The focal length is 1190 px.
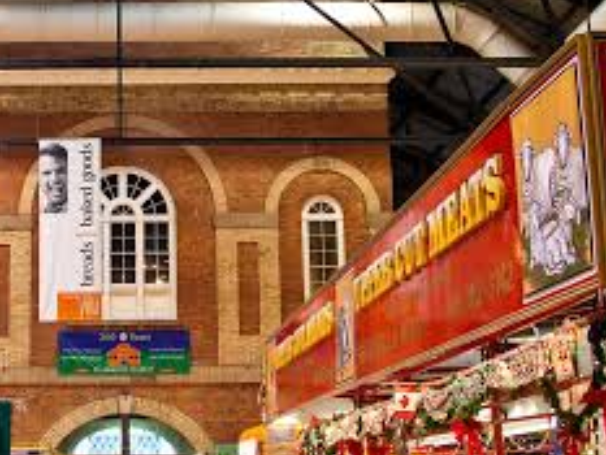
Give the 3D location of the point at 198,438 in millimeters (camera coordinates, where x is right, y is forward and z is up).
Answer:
(-2169, 24617, -4391)

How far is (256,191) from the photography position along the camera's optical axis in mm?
25515

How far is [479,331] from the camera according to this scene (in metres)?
7.67

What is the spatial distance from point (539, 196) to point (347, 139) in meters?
17.4

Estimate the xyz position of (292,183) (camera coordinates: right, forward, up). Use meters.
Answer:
(-0.27, 25.70, 0.93)

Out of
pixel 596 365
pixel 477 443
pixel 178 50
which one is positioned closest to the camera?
pixel 596 365

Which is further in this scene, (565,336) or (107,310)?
(107,310)

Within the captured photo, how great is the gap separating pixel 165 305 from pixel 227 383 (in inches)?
82.0

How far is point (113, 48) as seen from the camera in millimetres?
23575

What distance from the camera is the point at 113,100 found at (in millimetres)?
25189

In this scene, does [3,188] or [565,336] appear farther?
[3,188]

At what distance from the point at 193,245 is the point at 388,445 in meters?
13.5

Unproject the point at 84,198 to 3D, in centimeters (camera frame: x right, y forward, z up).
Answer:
(-327, 1758, 44)

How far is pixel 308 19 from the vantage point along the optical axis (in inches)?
851

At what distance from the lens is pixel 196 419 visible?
24.7 m

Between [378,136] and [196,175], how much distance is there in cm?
389

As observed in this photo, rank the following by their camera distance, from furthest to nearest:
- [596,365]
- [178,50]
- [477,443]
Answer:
[178,50] > [477,443] > [596,365]

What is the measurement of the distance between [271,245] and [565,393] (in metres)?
17.8

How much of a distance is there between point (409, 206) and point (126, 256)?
1621 cm

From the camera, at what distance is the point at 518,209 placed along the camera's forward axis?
6950mm

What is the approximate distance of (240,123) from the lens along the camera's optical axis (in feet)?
84.5

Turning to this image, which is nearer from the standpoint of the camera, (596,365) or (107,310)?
(596,365)

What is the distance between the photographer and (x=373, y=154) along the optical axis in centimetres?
2604
